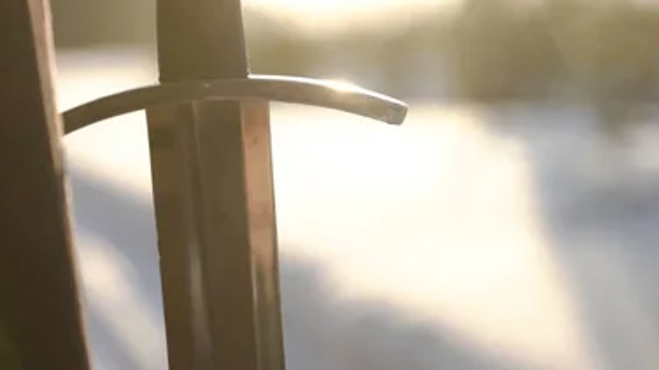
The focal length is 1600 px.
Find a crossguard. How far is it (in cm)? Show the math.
Pixel: (239, 90)
Edge pixels: (63, 114), (403, 104)
Apparent size = √((403 - 63)² + (114 - 104)²) = 340 px
Real size ≈ 16.7 cm
Depth = focal length · real size / apparent size = 1600 · 16.7 / 340 = 78.6 cm
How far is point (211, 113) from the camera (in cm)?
80.8
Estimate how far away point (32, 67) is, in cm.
69.8
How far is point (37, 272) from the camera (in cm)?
69.8
